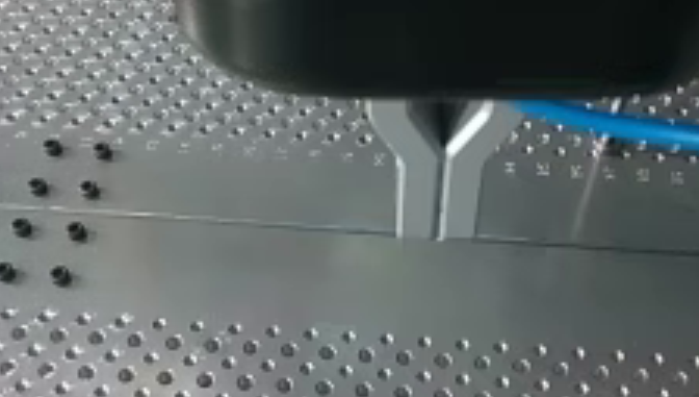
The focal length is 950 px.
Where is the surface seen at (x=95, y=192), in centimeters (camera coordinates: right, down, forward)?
(-14.7, -0.4, 55.3)

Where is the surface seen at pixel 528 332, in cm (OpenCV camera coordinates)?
(9.4, 7.0, 49.9)

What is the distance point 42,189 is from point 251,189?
0.394 feet

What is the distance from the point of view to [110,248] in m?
0.530

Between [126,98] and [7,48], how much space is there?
96mm

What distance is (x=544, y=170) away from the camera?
568 millimetres

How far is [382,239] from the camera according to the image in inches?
21.07

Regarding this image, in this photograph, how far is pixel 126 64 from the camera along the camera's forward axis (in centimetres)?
62.1

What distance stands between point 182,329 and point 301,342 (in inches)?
2.46

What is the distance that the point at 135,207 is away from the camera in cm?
54.7

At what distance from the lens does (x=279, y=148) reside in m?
0.577

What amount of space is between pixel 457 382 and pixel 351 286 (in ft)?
0.258

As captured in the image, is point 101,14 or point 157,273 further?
point 101,14

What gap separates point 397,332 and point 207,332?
0.099m

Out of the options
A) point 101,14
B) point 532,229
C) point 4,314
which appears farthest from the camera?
point 101,14

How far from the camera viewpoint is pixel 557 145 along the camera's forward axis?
1.907 feet

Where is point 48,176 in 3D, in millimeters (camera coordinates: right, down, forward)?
(-177, -13, 562)

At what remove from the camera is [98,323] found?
0.500 meters

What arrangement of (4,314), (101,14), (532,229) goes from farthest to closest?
(101,14) > (532,229) > (4,314)

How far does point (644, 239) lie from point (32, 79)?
391mm

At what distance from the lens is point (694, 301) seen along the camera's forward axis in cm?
51.1

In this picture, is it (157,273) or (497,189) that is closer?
(157,273)
